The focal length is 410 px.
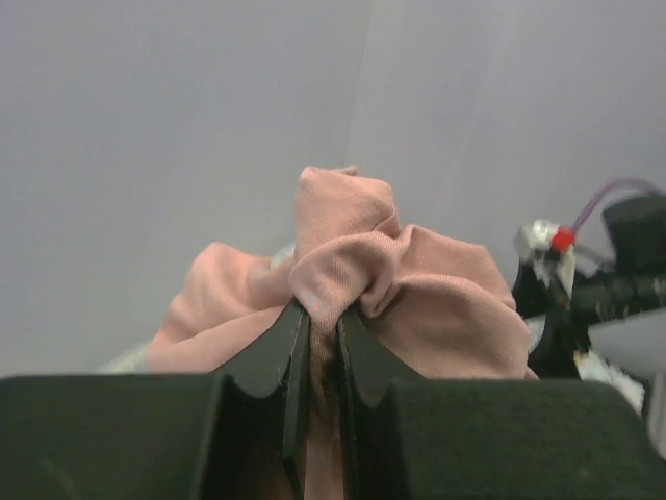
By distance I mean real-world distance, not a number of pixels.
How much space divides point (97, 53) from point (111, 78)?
0.028m

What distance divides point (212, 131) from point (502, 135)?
19.36 inches

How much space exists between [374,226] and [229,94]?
519 millimetres

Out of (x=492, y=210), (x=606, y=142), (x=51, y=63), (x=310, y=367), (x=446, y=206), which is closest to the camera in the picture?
(x=310, y=367)

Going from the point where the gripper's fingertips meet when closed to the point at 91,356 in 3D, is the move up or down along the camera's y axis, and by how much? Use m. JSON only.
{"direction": "down", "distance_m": 0.136}

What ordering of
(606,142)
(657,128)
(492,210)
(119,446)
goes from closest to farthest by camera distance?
(119,446), (657,128), (606,142), (492,210)

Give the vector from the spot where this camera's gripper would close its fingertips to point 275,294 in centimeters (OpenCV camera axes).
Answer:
(-1.7, -0.3, 0.1)

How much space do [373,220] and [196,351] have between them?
74 millimetres

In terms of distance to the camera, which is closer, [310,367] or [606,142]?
[310,367]

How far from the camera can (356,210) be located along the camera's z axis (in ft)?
0.434

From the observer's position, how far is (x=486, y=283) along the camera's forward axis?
0.461 feet

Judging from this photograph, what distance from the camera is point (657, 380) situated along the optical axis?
29.61 inches

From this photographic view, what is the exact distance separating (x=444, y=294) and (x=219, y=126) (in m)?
0.540

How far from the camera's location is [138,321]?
0.649 metres

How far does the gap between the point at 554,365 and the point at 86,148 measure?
56.8cm

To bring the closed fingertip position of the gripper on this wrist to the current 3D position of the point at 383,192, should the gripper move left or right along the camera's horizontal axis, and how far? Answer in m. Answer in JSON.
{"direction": "right", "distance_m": 0.021}

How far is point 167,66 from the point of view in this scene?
0.486 meters

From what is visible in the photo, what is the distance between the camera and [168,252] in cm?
62.9

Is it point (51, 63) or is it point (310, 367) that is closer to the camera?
point (310, 367)

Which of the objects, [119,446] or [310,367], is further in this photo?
[310,367]

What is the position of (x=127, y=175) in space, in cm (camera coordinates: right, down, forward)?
(-24.9, -9.9, 51.2)

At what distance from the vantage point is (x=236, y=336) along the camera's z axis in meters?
0.135

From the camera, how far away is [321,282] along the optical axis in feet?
0.398

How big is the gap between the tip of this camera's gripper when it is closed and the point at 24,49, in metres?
0.410

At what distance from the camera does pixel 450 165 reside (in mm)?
802

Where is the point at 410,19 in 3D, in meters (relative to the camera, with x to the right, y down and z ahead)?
(0.151, -0.412, 0.712)

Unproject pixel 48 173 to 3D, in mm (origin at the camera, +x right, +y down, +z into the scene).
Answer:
(-299, -87, 436)
